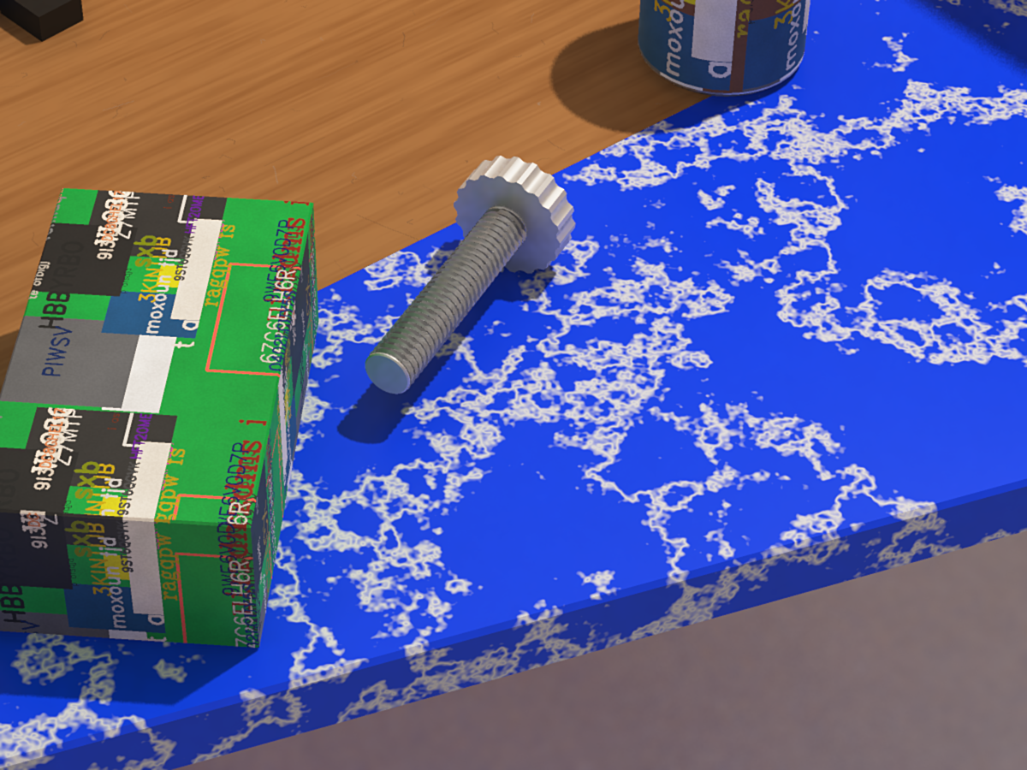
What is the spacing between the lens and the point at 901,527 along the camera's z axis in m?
1.043

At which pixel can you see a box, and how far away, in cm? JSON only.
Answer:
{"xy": [155, 417], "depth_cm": 98.1}

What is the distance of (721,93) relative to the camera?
1215 millimetres

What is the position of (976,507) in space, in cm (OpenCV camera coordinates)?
(17.4, 4.6, 105.1)

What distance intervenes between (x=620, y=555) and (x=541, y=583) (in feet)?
0.106

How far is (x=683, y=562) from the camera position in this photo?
102.0cm

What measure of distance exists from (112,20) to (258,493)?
36.8 cm

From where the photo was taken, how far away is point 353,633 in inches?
39.09

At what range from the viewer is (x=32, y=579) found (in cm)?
97.0

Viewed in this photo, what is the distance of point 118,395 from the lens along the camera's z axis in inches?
38.91

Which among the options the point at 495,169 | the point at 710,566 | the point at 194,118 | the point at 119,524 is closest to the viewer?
the point at 119,524

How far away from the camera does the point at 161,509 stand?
948 millimetres

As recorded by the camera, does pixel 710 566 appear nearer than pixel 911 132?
Yes

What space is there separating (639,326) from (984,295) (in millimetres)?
142

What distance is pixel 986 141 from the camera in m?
1.201

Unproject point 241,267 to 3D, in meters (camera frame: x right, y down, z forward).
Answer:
(-0.101, -0.044, 1.039)

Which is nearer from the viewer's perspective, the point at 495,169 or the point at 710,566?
the point at 710,566

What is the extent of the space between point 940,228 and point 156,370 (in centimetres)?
35.0
